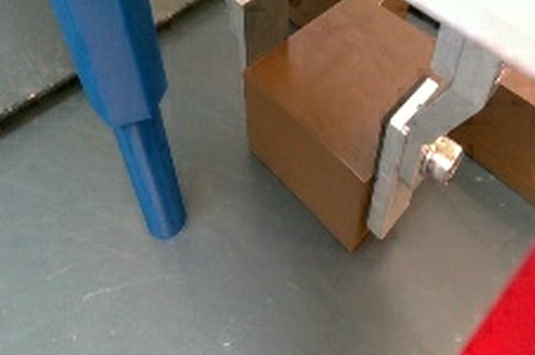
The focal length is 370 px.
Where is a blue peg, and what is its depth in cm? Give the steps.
Location: (119, 65)
Endpoints: (81, 83), (160, 52)
Size in the image = √((160 - 81)² + (83 - 52)²) = 85 px
Real size ≈ 2.2 cm
Depth = focal length · real size / size in the image = 370 · 2.2 / 85 = 9.6 cm
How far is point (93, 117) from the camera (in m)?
0.17
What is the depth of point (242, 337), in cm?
12.3
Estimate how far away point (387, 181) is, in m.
0.13
